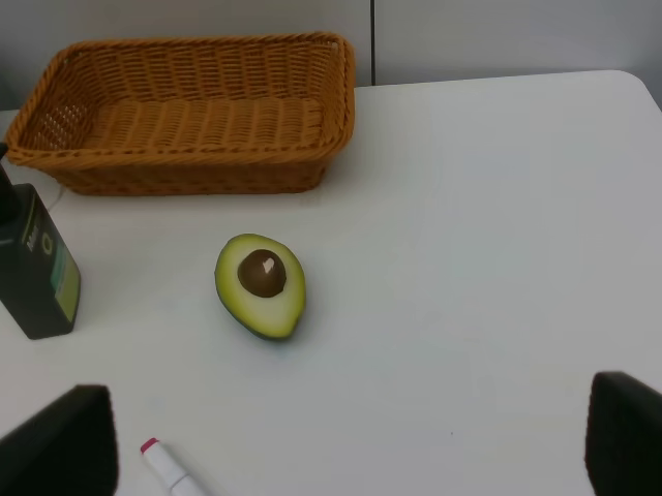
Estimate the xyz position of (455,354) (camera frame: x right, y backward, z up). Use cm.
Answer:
(8.9, -43.9, -7.2)

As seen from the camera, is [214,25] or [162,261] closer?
[162,261]

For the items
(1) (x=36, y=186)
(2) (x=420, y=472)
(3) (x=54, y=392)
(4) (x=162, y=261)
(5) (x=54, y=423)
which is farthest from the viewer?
(1) (x=36, y=186)

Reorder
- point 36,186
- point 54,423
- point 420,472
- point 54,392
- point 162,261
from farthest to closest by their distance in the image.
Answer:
point 36,186 → point 162,261 → point 54,392 → point 420,472 → point 54,423

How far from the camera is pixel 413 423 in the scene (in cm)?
40.6

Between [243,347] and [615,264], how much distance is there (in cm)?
29.2

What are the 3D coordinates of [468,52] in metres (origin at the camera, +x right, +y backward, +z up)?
(0.151, -0.679, 0.217)

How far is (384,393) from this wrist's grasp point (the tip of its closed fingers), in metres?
0.311

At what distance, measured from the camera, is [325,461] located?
0.392 meters

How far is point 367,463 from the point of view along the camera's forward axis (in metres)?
0.390

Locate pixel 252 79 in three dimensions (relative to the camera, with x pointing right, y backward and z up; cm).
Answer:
(-8.1, -66.4, 18.4)

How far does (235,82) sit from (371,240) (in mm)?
261

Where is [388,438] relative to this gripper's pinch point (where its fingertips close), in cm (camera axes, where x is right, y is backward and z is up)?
(3.3, -28.0, -8.9)

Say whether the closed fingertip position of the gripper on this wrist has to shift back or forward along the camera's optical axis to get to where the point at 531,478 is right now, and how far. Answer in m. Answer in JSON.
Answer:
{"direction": "forward", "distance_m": 0.257}

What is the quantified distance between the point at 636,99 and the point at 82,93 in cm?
56.4

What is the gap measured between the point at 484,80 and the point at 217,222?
0.334 m

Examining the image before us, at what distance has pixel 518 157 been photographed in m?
0.583

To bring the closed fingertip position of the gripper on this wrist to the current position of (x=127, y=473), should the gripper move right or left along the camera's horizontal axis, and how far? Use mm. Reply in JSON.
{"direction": "left", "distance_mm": 131}

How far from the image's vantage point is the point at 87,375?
44.8cm

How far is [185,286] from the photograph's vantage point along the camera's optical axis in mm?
500

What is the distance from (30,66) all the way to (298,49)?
0.305 m

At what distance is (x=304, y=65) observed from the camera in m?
0.653

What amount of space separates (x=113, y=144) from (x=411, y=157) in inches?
11.88

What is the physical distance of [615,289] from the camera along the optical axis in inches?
18.45

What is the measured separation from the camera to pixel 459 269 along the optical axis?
0.493m

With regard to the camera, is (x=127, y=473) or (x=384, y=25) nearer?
(x=127, y=473)

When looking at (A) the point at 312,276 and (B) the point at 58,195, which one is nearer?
(A) the point at 312,276
